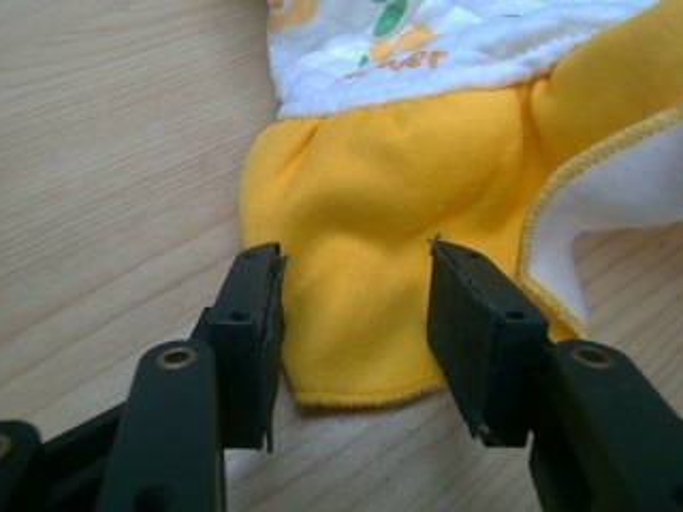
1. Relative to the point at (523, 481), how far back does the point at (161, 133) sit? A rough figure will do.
Close to 4 centimeters.
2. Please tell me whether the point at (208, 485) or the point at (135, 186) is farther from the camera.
Probably the point at (135, 186).
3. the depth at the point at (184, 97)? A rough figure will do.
The camera is 15 centimeters from the point at (184, 97).
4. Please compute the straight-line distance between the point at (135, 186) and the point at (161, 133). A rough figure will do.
Roughly 2 centimeters in a straight line.
